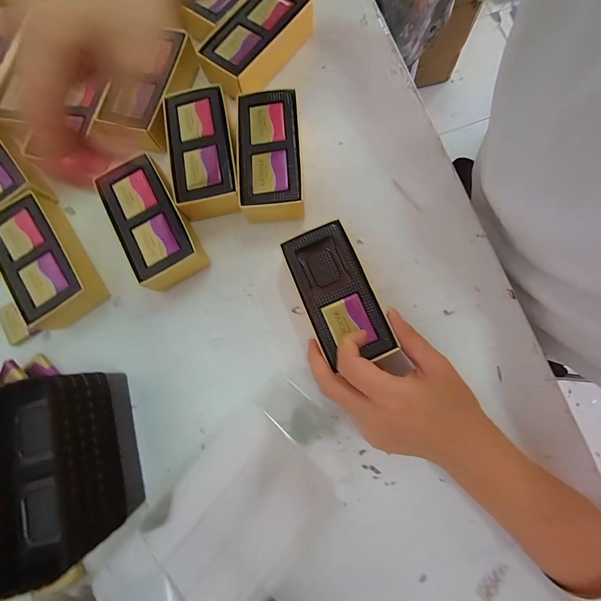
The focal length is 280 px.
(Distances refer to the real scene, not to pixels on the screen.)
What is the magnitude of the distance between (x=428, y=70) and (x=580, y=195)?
4.009ft

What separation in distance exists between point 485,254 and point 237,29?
0.32 m

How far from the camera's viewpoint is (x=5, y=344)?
26.3cm

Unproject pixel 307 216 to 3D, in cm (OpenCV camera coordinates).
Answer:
(0.7, -8.0, 26.4)

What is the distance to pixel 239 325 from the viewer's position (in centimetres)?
25.1

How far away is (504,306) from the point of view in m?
0.23

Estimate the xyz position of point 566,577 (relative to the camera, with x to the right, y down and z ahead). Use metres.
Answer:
(0.163, 0.170, 0.165)

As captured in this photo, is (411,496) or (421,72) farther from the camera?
(421,72)

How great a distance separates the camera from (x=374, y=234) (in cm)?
25.6

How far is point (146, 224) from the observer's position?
0.24 meters

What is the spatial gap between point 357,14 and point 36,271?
16.26 inches

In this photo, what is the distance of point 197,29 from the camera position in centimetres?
30.3

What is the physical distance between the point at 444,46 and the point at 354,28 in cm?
102.1

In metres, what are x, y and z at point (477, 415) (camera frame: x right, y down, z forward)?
(0.119, 0.078, 0.183)

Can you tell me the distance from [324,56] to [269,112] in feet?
0.36

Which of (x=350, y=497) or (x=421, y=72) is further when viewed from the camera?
(x=421, y=72)

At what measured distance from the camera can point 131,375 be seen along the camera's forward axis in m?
0.25

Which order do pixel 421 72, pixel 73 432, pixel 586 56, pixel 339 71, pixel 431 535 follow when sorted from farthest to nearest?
pixel 421 72 → pixel 339 71 → pixel 431 535 → pixel 73 432 → pixel 586 56

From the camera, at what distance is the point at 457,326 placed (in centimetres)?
23.4

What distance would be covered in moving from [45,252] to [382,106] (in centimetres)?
34.7

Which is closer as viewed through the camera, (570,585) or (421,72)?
(570,585)

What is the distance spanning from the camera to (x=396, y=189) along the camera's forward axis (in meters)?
0.26

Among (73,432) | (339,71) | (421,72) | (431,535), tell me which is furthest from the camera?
(421,72)
